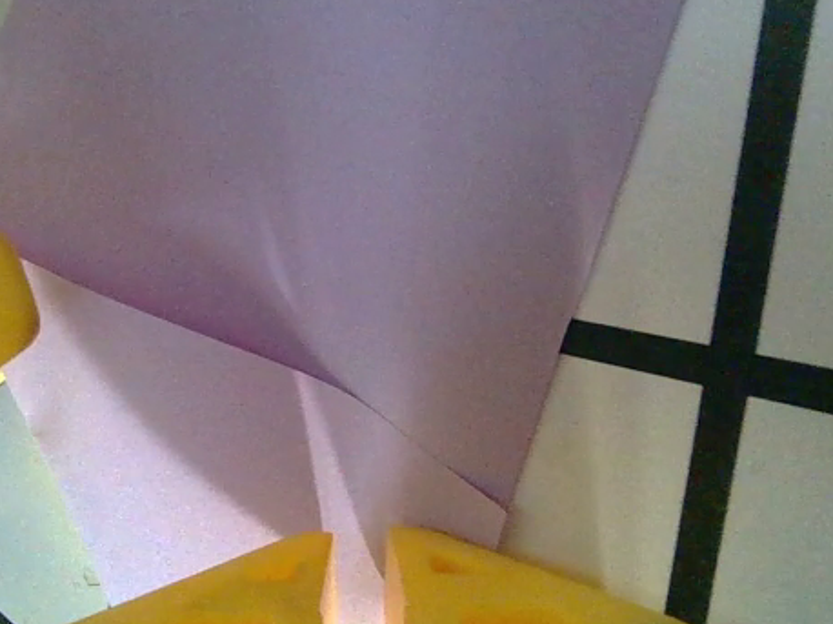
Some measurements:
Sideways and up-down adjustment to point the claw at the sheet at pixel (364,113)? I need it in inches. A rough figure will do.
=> right by 0, up by 2
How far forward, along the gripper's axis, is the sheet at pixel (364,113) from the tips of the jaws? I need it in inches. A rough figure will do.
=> 1
